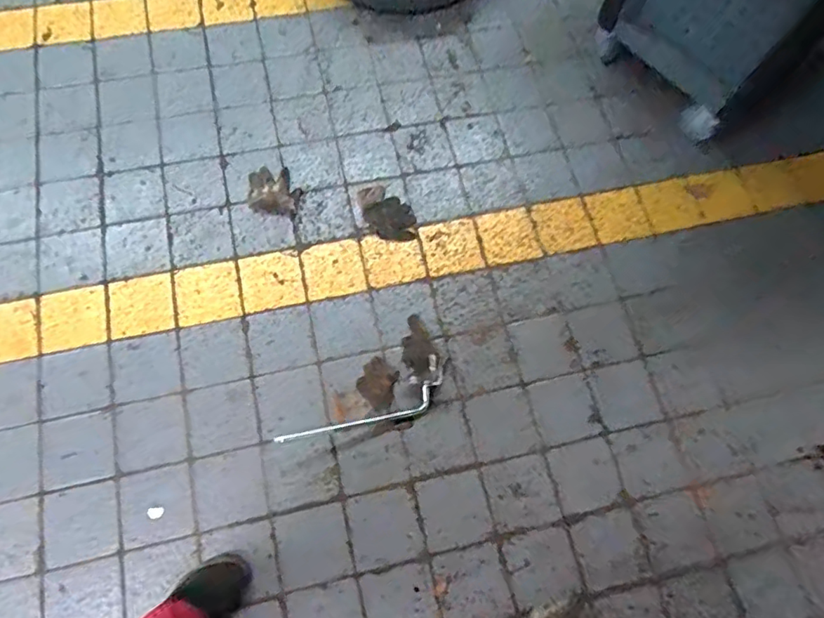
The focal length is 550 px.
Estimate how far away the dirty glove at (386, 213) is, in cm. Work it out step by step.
Edge pixels: (357, 193), (415, 237)
Physical span ≈ 19.3 cm
Apparent span = √((415 - 357)² + (237 - 193)²) = 73 px
Depth = focal length · physical span / apparent span = 550 · 19.3 / 73 = 145.4 cm
